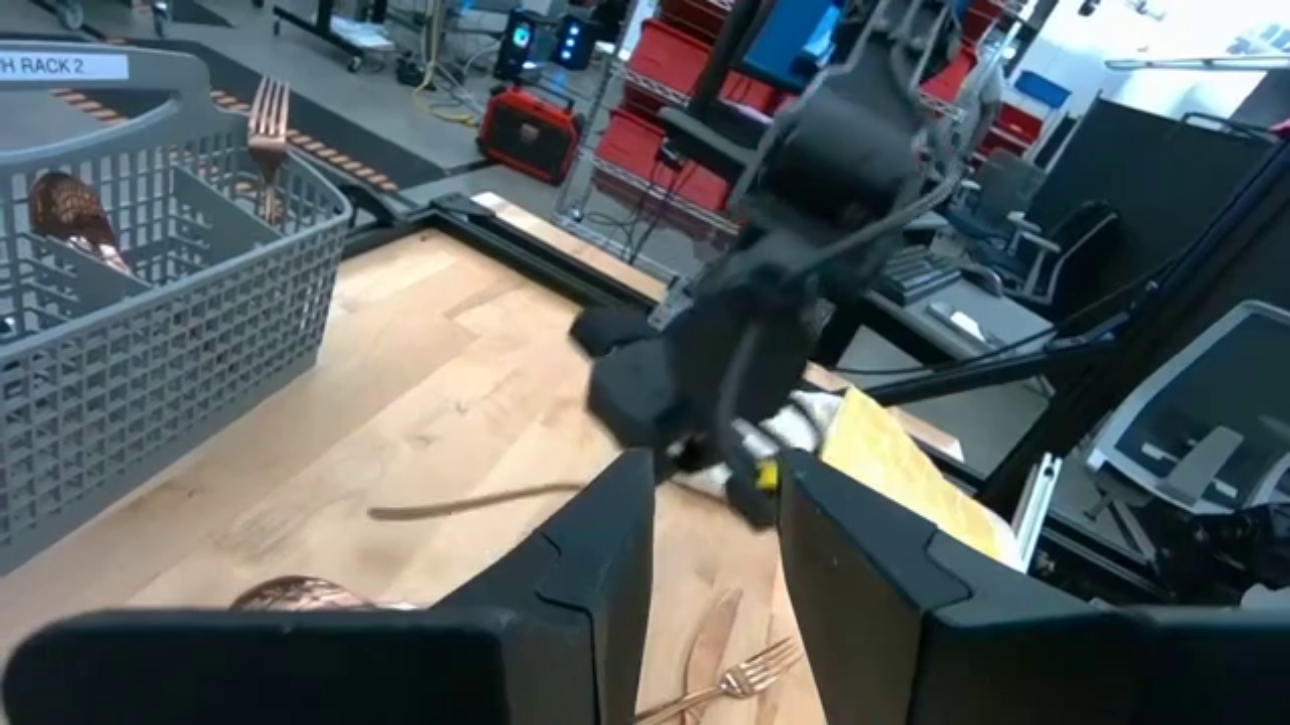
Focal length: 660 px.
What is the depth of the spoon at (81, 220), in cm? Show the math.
Actual size ≈ 3.0 cm
Edges: (72, 244), (94, 192)
Apparent size = √((94 - 72)² + (244 - 192)²) = 56 px
Distance = focal length × actual size / apparent size = 660 × 3.0 / 56 = 35.4 cm
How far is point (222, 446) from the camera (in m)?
0.415
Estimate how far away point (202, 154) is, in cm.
41.3
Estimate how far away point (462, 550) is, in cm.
42.7
